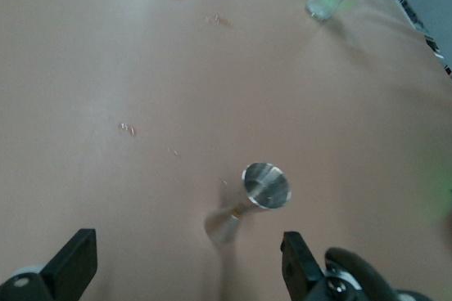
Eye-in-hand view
> What is the depth gap between the gripper fingertips and the metal jigger at 268,190, along the approach direction only? Answer in a sentence.
Along the tool axis, the metal jigger at 268,190 sits beyond the tool tip by 0.141 m.
> You're trying to reach the metal jigger at 268,190. Move left or right? Answer in a sentence.
To reach the metal jigger at 268,190, the hand has to go right.
